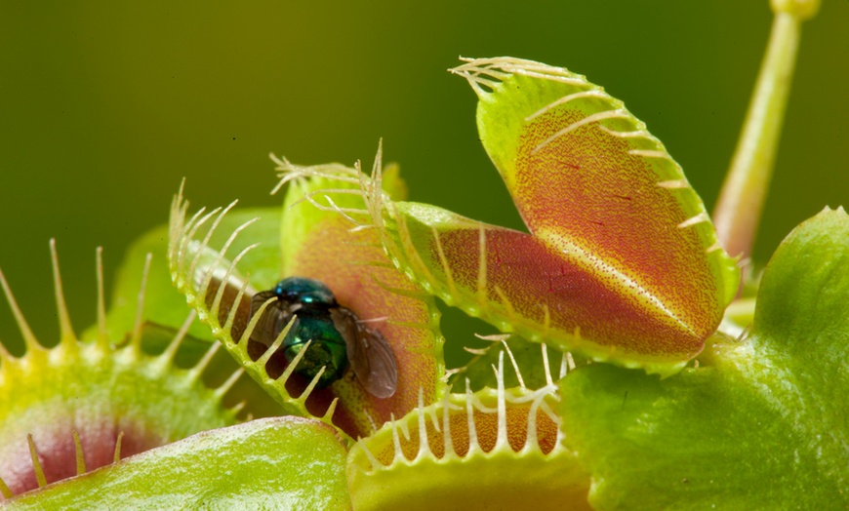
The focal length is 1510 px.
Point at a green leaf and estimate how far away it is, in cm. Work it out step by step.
Pixel: (363, 288)
Edges: (312, 167), (412, 409)
Apparent span = sqrt((412 - 312)^2 + (409 - 167)^2) = 262 px
Actual span ≈ 1.5 cm
Distance from the camera = focal length * actual span / apparent span = 1510 * 1.5 / 262 = 8.6 cm
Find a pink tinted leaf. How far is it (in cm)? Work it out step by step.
Pixel: (580, 227)
Edges: (457, 72), (706, 335)
Apparent span = sqrt((706 - 457)^2 + (335 - 72)^2) = 362 px
Actual span ≈ 1.9 cm
Distance from the camera = focal length * actual span / apparent span = 1510 * 1.9 / 362 = 7.9 cm
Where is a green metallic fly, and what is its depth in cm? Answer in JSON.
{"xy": [325, 335], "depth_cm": 8.4}
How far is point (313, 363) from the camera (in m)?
0.08
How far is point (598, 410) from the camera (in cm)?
7.3
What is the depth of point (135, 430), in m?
0.09
